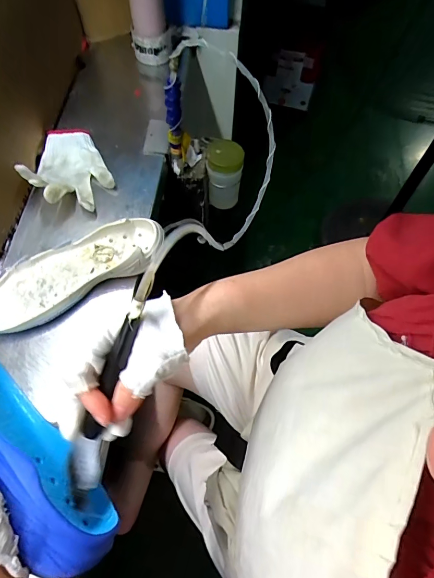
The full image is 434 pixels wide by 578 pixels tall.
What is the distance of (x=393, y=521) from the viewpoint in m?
0.17

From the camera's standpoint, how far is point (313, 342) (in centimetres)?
30.1

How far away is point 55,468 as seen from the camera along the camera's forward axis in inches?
11.75

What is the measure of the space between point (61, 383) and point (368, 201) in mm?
1397

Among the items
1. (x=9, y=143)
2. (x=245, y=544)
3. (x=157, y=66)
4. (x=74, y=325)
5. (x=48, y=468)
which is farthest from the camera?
(x=157, y=66)

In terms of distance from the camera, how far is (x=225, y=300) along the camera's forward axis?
30.0 centimetres

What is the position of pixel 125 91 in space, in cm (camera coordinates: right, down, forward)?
(-20.9, -45.5, 85.5)

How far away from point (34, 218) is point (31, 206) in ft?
0.08

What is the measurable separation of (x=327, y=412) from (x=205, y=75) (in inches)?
36.74

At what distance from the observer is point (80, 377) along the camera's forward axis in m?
0.25

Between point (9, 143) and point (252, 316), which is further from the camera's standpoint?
point (9, 143)

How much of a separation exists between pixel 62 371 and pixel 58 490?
0.27 m

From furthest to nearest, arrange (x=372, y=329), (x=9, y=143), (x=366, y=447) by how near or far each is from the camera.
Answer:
(x=9, y=143), (x=372, y=329), (x=366, y=447)

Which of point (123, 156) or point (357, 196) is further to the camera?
point (357, 196)

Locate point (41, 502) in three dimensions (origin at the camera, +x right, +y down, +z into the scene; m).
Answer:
(-0.115, 0.140, 0.244)

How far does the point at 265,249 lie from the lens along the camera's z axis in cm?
141.6

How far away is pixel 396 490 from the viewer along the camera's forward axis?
17.3 cm

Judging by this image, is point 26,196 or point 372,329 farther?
point 26,196

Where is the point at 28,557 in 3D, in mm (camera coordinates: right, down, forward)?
(-119, 170, 235)

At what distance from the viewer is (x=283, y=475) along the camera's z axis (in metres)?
0.24

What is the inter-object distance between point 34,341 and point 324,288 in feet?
1.35

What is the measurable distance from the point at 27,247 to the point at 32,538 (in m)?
0.47

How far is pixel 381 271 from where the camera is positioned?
303 millimetres
